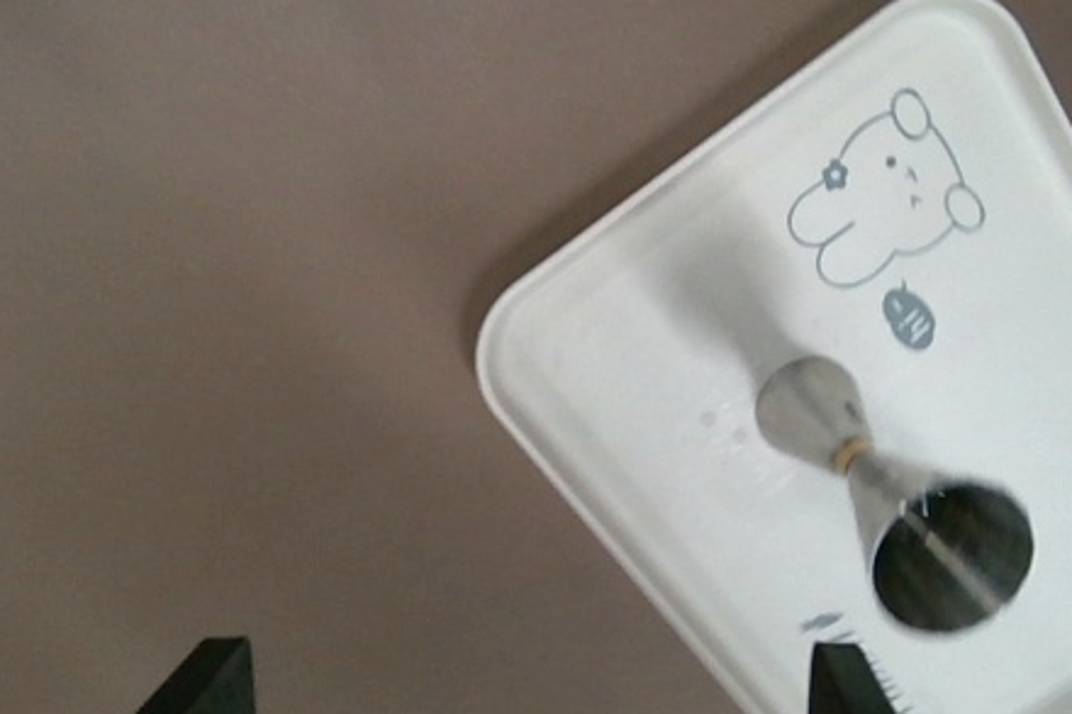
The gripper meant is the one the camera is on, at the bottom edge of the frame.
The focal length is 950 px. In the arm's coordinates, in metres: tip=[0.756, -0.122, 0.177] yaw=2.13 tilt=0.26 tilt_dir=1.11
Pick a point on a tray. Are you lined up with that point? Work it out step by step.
Tray: pixel (1070, 261)
Spot straight below the gripper: (489, 365)
Gap right in the picture ~ 0.218 m
Gap up in the picture ~ 0.028 m
Picture right, in the arm's axes = (cos(yaw), sin(yaw)) = (cos(2.13), sin(2.13)) = (-0.531, 0.848)
Picture up, in the arm's axes = (-sin(yaw), cos(yaw)) = (-0.848, -0.531)
Move = gap right * picture right + gap up * picture up = 0.218 * (-0.531, 0.848) + 0.028 * (-0.848, -0.531) = (-0.140, 0.170) m
New position = tip + move = (0.756, -0.122) + (-0.140, 0.170) = (0.616, 0.048) m
Distance to move = sqrt((-0.140)**2 + 0.170**2) = 0.220 m
Lined up (within 0.02 m)? 0.220 >= 0.02, so no
